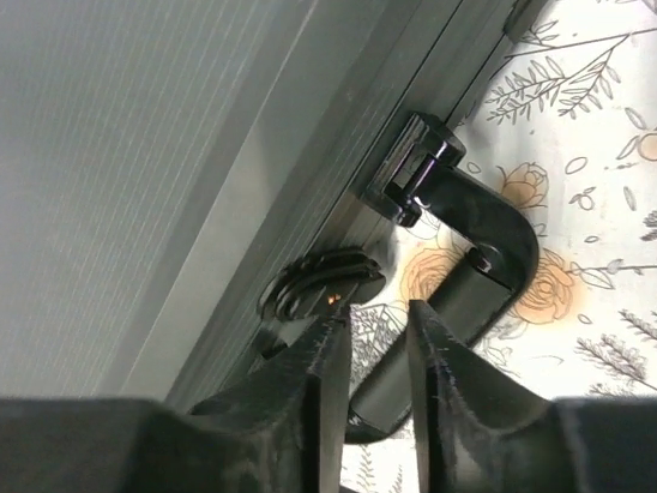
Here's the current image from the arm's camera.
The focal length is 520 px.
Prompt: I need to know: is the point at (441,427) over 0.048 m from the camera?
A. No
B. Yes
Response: B

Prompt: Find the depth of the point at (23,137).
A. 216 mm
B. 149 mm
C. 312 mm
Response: A

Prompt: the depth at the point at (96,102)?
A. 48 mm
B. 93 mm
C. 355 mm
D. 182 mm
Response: D

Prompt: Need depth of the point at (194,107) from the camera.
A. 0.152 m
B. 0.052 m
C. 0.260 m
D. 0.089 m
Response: A

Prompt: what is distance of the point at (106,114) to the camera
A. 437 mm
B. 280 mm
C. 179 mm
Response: C

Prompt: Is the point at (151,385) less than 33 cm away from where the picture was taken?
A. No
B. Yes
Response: B

